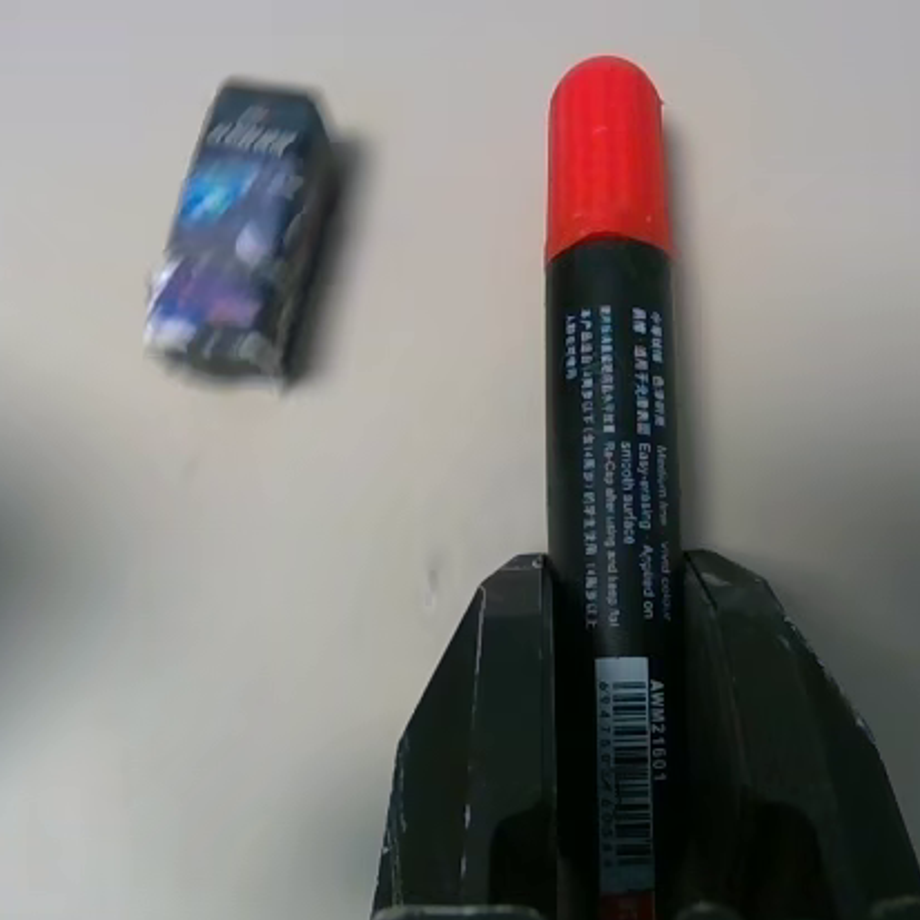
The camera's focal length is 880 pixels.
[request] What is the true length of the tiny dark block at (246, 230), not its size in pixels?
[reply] around 1.8 inches
